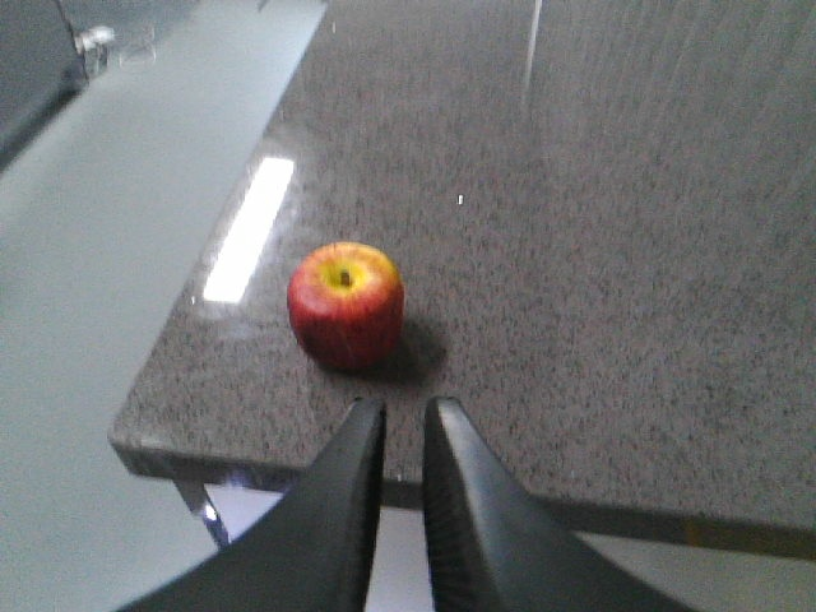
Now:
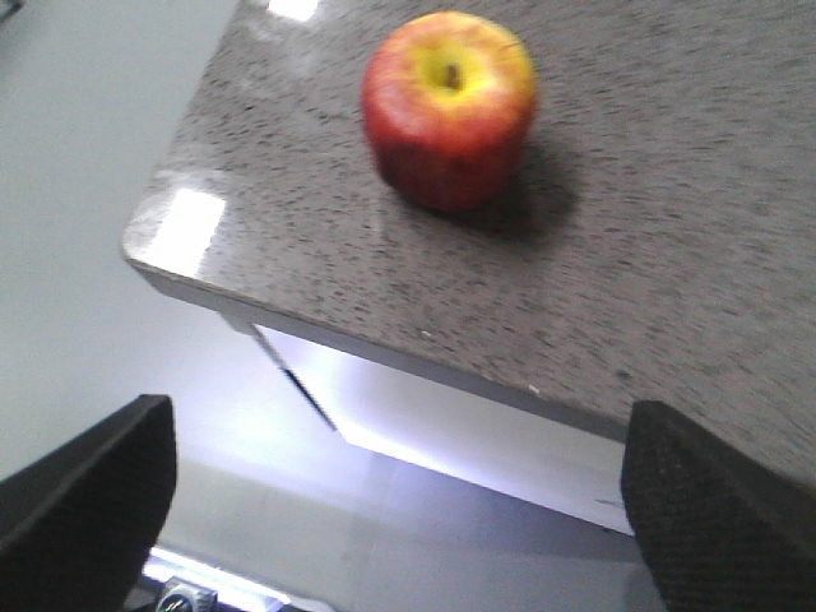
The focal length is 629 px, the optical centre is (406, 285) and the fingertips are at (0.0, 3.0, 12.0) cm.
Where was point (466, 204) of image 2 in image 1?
[366, 360]
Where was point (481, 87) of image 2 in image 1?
[363, 281]
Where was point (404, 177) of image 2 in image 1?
[321, 347]
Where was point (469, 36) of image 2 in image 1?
[352, 254]
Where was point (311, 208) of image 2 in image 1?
[256, 386]
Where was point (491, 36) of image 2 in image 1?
[366, 253]
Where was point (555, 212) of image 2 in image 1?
[434, 362]
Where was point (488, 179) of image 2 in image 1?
[376, 337]
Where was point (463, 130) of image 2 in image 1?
[354, 306]
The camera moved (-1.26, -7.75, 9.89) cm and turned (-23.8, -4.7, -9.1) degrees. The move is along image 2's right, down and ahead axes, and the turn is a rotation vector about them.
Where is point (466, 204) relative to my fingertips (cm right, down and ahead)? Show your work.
Match in image 1: (366, 360)
Lens distortion: small
Without the rotation = (366, 360) rotated by (23.8, 4.7, 9.1) degrees = (427, 90)
Disparity in y = 90 - 204 = -114 px
Pixels from centre = 90 - 285 = -195 px
Depth = (focal length · move down - pixels from centre · move ahead) / disparity = (629 · (-7.75) - (-195) · 9.89) / (-114) = (-4874.75 - (-1928.55)) / (-114) = -2946.2 / (-114) = 25.8 cm
Right of the camera = (x - centre x) · depth / focal length = (466 - 406) · 25.8 / 629 = 2.5 cm
Down from the camera = (y - centre y) · depth / focal length = (204 - 285) · 25.8 / 629 = -3.3 cm
From the fingertips = (right, down, depth) - fingertips = (2.5, -3.3, 25.8) - (0.0, 3.0, 12.0) = (2.5, -6.3, 13.8) cm
Would the fingertips close on that exact spot? no
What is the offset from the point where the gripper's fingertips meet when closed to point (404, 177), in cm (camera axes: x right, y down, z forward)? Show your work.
Match in image 1: (321, 347)
Lens distortion: small
Without the rotation = (321, 347) rotated by (23.8, 4.7, 9.1) degrees = (383, 69)
Disparity in y = 69 - 177 = -108 px
Pixels from centre = 69 - 285 = -216 px
Depth = (focal length · move down - pixels from centre · move ahead) / disparity = (629 · (-7.75) - (-216) · 9.89) / (-108) = (-4874.75 - (-2136.24)) / (-108) = -2738.51 / (-108) = 25.4 cm
Right of the camera = (x - centre x) · depth / focal length = (404 - 406) · 25.4 / 629 = -0.1 cm
Down from the camera = (y - centre y) · depth / focal length = (177 - 285) · 25.4 / 629 = -4.4 cm
From the fingertips = (right, down, depth) - fingertips = (-0.1, -4.4, 25.4) - (0.0, 3.0, 12.0) = (-0.1, -7.4, 13.4) cm
Would the fingertips close on that exact spot? no
